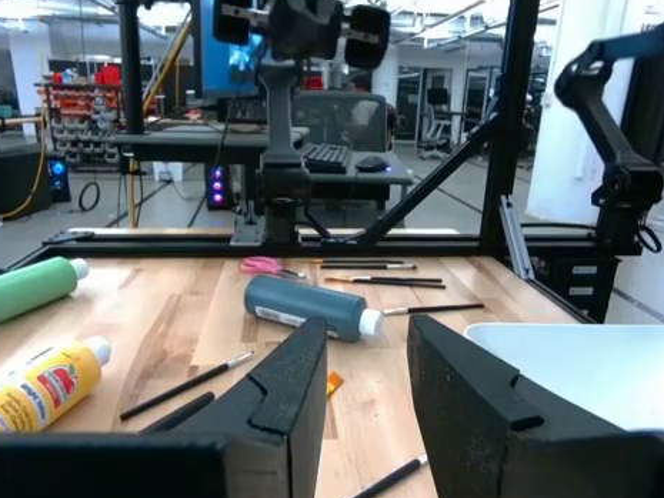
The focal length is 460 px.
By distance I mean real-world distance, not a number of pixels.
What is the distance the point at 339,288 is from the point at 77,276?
0.340m

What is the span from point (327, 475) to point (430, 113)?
441.4cm

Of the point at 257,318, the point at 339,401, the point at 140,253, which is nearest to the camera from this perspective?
the point at 339,401

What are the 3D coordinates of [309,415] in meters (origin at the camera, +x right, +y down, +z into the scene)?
(-0.004, 0.026, 0.072)

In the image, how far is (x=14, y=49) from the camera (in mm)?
4348

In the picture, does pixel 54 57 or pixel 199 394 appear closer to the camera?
pixel 199 394

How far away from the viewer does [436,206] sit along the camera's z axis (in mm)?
3348

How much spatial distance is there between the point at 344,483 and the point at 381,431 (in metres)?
0.060

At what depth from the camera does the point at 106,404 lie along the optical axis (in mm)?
375

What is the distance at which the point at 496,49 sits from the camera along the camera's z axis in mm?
4039

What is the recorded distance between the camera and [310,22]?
1.457 ft

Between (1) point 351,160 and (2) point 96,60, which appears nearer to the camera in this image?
(1) point 351,160

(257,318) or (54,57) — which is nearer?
(257,318)

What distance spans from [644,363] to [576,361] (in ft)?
0.187

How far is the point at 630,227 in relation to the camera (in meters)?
0.798

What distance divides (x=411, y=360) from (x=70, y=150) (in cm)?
508.4

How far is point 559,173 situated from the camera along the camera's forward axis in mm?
3436

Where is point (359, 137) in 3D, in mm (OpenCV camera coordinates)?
(113, -464, 1939)

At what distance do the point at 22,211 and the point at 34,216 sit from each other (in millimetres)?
244

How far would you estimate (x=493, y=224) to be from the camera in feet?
2.527

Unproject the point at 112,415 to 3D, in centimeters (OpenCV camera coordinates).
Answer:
(-17.5, 13.3, 36.1)

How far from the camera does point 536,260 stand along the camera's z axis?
78.2 centimetres

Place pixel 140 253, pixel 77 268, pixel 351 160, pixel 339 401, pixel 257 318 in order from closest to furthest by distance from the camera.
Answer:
pixel 339 401 → pixel 257 318 → pixel 77 268 → pixel 140 253 → pixel 351 160
